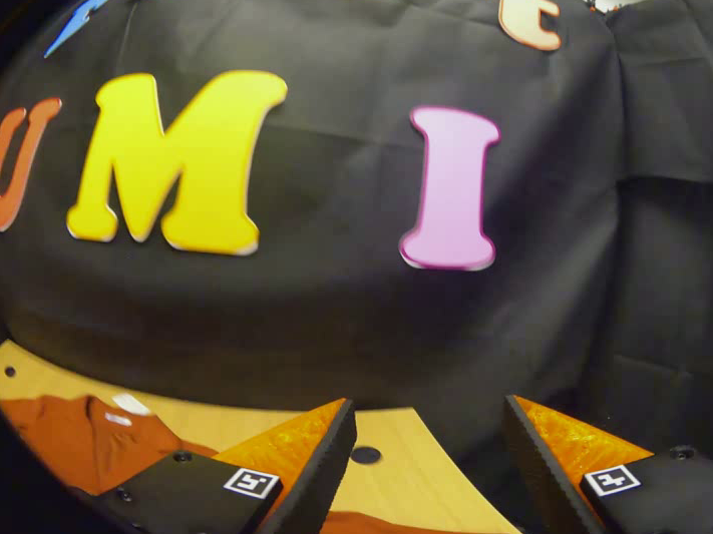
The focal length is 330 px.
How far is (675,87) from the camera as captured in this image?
15.13 inches

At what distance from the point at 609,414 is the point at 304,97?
36.77 inches

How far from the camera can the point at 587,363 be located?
0.573 metres

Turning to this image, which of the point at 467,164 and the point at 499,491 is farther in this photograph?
the point at 499,491

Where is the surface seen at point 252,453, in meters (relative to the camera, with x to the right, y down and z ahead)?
(-0.038, 0.067, 0.086)

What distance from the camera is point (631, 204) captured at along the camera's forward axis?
534 mm

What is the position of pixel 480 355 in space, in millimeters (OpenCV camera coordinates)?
(230, 195, 564)

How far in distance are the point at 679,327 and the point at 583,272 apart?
272 millimetres

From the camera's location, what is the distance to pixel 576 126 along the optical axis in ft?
1.752

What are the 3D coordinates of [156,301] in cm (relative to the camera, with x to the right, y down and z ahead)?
(-33.0, 6.2, 45.1)

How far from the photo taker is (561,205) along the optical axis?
0.537 metres

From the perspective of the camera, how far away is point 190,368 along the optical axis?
51.4cm

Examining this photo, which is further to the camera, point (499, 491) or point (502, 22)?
point (499, 491)

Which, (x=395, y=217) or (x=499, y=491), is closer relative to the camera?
(x=395, y=217)

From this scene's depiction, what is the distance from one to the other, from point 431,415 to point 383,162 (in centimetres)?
54.8

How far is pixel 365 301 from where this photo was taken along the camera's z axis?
0.514m

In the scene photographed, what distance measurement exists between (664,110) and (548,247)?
22.45 inches

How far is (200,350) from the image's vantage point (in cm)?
50.1

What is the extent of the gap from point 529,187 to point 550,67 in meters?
0.383

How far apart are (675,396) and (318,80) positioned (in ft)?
3.150

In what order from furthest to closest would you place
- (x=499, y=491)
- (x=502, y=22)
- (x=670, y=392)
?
(x=499, y=491) → (x=502, y=22) → (x=670, y=392)

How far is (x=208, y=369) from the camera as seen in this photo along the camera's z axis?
51.8 cm

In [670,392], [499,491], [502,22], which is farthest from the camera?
[499,491]
